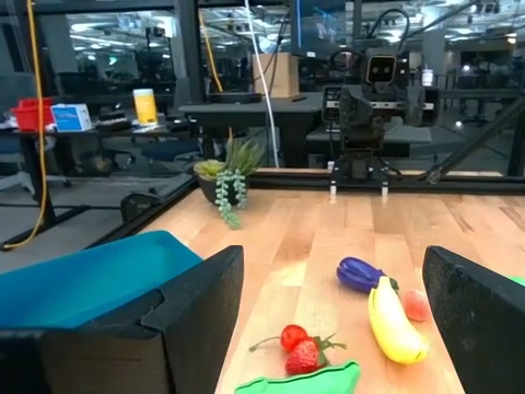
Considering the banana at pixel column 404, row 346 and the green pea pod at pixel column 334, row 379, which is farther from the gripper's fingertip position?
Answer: the banana
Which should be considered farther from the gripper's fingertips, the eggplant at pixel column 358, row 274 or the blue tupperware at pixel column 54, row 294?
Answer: the blue tupperware
